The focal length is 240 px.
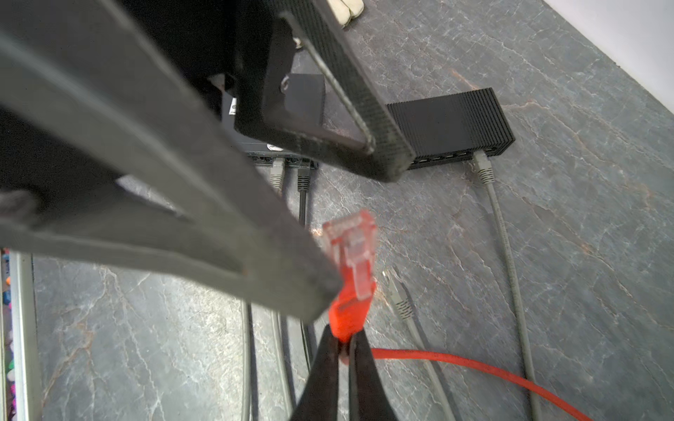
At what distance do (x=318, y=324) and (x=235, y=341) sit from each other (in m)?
0.08

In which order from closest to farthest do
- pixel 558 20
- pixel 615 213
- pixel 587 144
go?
pixel 615 213, pixel 587 144, pixel 558 20

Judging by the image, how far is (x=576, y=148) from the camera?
0.27 metres

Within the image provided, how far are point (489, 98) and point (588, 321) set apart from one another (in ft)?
0.72

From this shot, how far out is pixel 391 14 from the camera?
0.34 meters

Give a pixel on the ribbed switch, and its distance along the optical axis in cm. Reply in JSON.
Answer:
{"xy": [452, 120], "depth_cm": 25.1}

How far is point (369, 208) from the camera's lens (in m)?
0.25

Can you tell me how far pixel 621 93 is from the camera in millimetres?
292

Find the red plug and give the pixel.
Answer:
(352,251)

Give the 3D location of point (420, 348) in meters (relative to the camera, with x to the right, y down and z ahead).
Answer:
(0.070, 0.120, 0.208)

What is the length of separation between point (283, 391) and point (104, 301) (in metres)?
0.19

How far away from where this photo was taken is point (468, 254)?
233 mm

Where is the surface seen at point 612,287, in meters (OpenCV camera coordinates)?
(0.254, 0.075, 0.221)

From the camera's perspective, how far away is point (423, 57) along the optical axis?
31.6 cm

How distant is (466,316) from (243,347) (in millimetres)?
201

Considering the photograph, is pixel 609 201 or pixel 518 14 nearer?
pixel 609 201

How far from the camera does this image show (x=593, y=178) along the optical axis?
256mm

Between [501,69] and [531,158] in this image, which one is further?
[501,69]

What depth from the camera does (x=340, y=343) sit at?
82 mm
